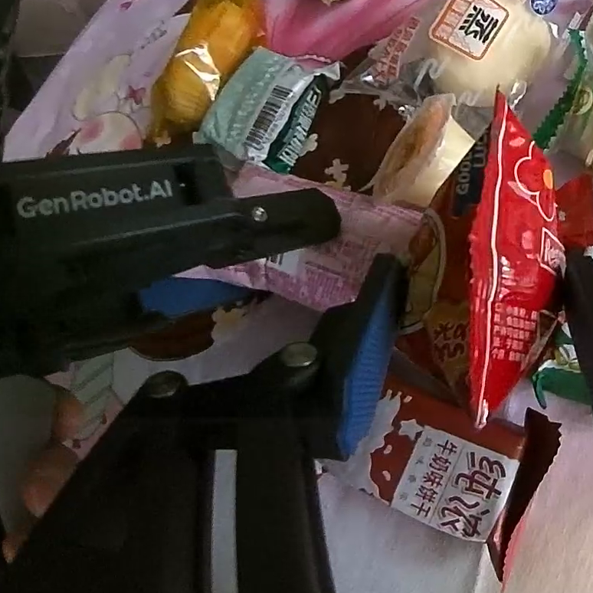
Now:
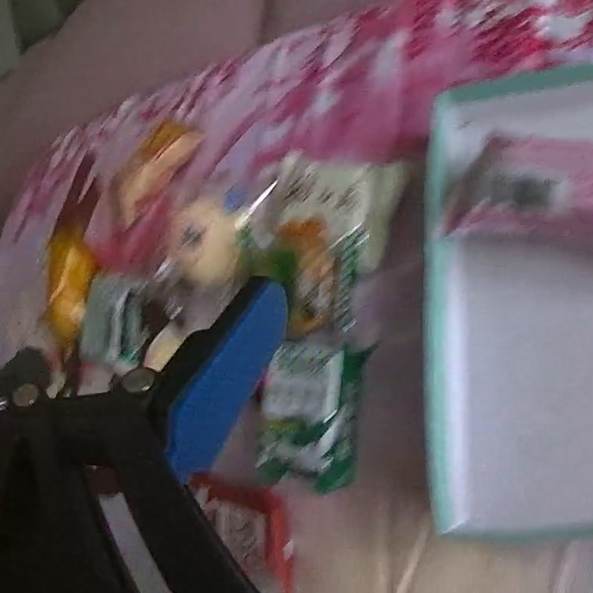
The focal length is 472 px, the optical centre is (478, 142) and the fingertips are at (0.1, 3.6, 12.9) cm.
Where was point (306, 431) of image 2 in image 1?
out of view
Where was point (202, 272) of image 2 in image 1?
[478, 73]
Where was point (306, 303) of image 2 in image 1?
out of view
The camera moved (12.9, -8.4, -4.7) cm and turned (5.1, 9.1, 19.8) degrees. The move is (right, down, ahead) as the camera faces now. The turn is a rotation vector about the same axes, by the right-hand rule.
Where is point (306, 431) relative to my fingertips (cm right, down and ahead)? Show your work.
Same point in image 1: out of view, so can't triangulate
Depth by eye ≈ 17.7 cm
Right of the camera ≈ -7.9 cm
Down from the camera ≈ 13.3 cm
Offset = (right, down, depth) - fingertips = (-7.9, 13.3, 17.7) - (0.1, 3.6, 12.9) = (-8.0, 9.7, 4.8) cm
Between the fingers? no
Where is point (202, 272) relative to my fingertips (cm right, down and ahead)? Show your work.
Same point in image 1: (478, 73)
Lens distortion: too large to triangulate
Depth by eye ≈ 23.7 cm
Right of the camera ≈ -16.3 cm
Down from the camera ≈ 7.7 cm
Offset = (right, down, depth) - fingertips = (-16.3, 7.7, 23.7) - (0.1, 3.6, 12.9) = (-16.4, 4.1, 10.8) cm
Between the fingers? no
